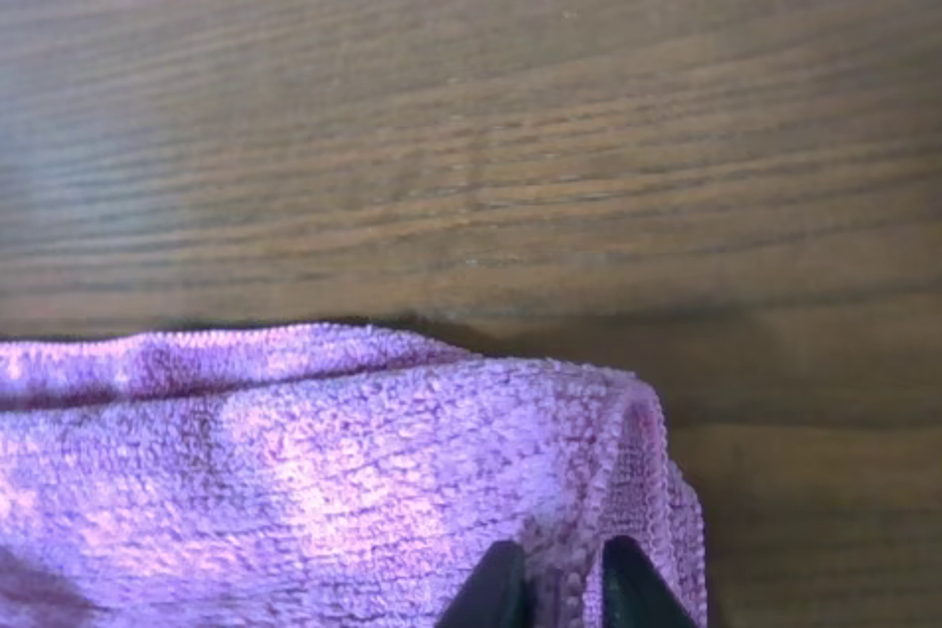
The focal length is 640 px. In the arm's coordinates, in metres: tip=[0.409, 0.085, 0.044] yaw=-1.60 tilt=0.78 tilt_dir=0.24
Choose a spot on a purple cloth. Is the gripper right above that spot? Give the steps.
Purple cloth: at (226, 500)
Going straight down, the gripper lands at: (614, 580)
Error right in the picture ≈ -0.093 m
Error up in the picture ≈ 0.017 m
Picture right, in the arm's axes = (cos(yaw), sin(yaw)) = (cos(-1.60), sin(-1.60)) = (-0.029, -1.000)
Picture up, in the arm's axes = (-sin(yaw), cos(yaw)) = (1.000, -0.029)
Move = error right × picture right + error up × picture up = -0.093 × (-0.029, -1.000) + 0.017 × (1.000, -0.029) = (0.020, 0.093) m
New position = tip + move = (0.409, 0.085) + (0.020, 0.093) = (0.429, 0.178) m
Distance to move = √(0.020² + 0.093²) = 0.095 m
Lined up (within 0.02 m)? 0.095 ≥ 0.02, so no
